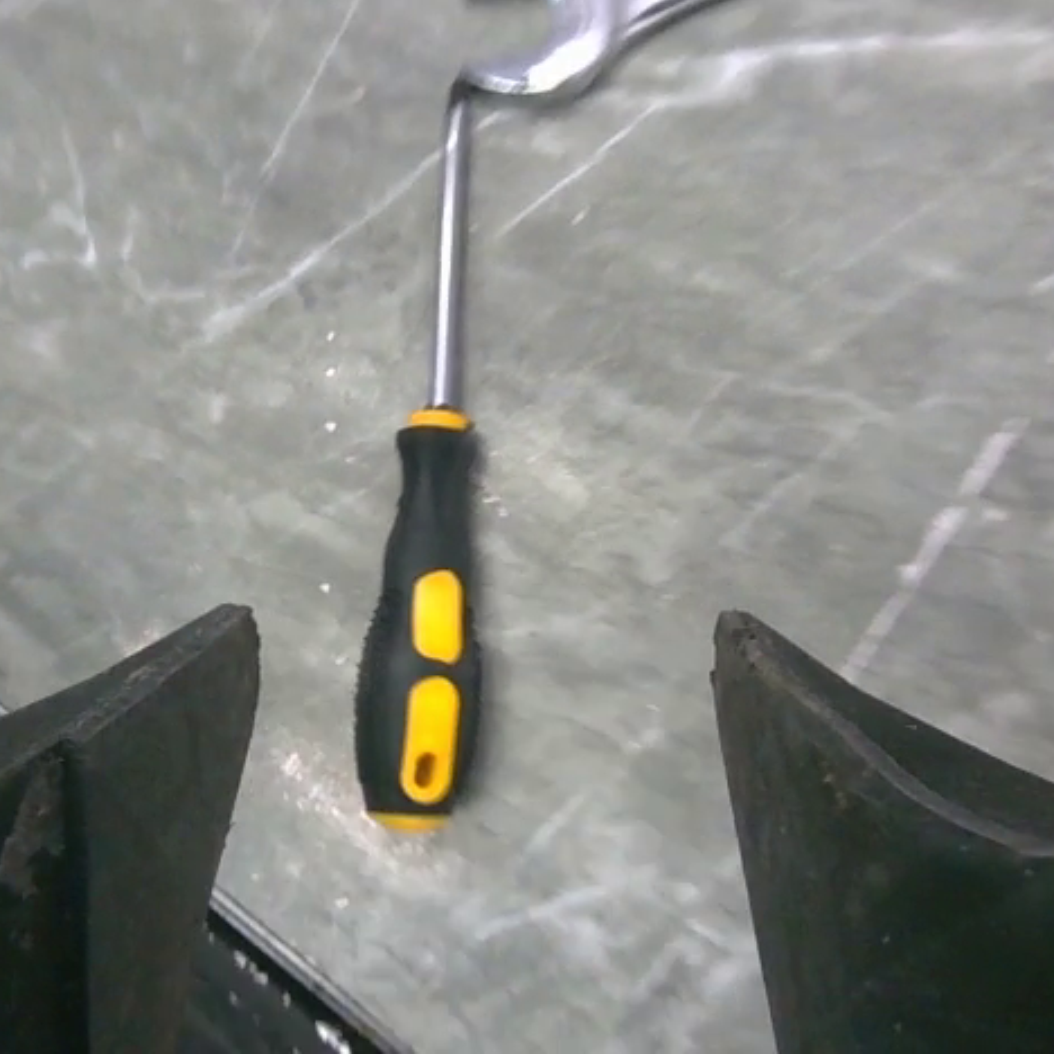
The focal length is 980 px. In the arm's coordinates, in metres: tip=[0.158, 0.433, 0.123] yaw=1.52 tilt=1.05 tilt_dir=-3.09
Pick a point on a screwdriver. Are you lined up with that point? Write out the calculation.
Screwdriver: pixel (420, 681)
Spot straight below the gripper: (577, 651)
Error right in the picture ≈ -0.034 m
Error up in the picture ≈ -0.008 m
Picture right, in the arm's axes = (cos(yaw), sin(yaw)) = (cos(1.52), sin(1.52)) = (0.051, 0.999)
Picture up, in the arm's axes = (-sin(yaw), cos(yaw)) = (-0.999, 0.051)
Move = error right × picture right + error up × picture up = -0.034 × (0.051, 0.999) + (-0.008) × (-0.999, 0.051) = (0.006, -0.034) m
New position = tip + move = (0.158, 0.433) + (0.006, -0.034) = (0.164, 0.399) m
Length of the move = √(0.006² + (-0.034)²) = 0.035 m
Lined up (within 0.02 m)? 0.035 ≥ 0.02, so no
